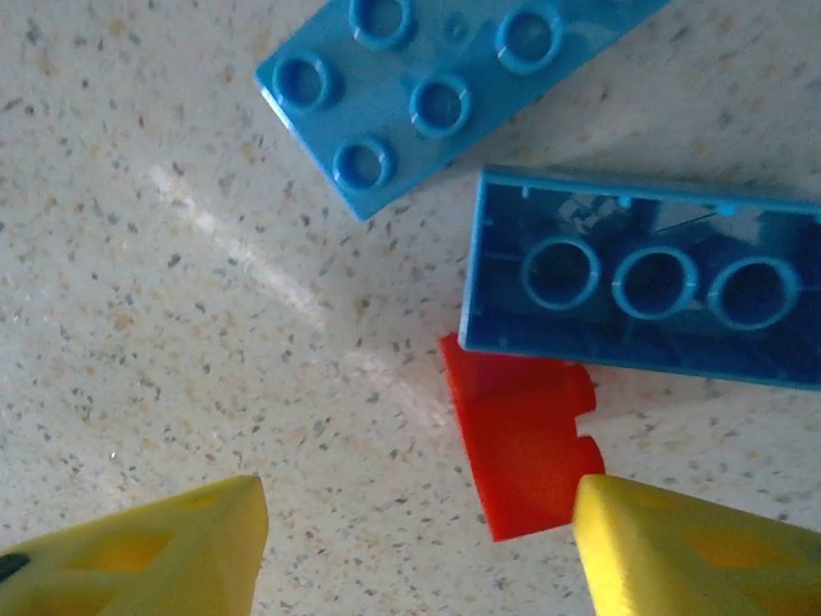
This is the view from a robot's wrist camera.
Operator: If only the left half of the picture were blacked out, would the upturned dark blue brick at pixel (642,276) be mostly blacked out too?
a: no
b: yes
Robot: a
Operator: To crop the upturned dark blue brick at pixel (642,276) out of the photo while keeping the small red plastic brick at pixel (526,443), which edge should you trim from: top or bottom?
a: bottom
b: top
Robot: b
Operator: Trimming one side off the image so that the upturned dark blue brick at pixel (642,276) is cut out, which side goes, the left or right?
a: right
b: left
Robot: a
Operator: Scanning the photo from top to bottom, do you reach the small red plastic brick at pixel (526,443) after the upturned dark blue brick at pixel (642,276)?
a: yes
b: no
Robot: a
